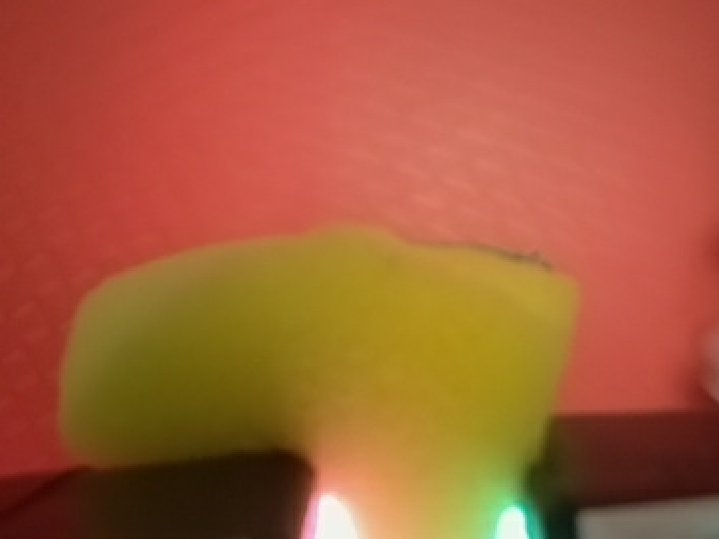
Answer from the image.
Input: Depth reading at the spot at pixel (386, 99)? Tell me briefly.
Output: 165 millimetres from the camera.
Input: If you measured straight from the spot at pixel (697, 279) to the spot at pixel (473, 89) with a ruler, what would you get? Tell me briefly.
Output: About 76 millimetres apart.
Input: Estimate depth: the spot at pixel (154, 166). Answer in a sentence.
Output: It's about 166 millimetres away.
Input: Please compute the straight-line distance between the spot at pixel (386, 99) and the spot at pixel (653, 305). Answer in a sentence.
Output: My estimate is 86 millimetres.
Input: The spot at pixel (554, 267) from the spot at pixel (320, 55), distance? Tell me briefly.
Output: About 79 millimetres, straight-line.
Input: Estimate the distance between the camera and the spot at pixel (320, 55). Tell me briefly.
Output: Close to 165 millimetres.
